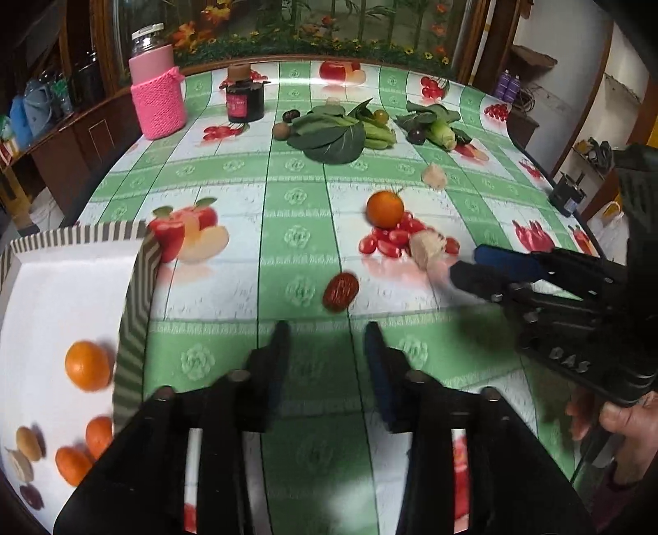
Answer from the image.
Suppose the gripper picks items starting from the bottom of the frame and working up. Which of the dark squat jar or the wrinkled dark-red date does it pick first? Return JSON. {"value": "the wrinkled dark-red date"}
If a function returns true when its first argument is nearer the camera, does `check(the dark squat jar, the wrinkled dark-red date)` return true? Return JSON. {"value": "no"}
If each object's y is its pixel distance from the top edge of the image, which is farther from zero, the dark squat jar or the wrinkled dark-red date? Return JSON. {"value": "the wrinkled dark-red date"}
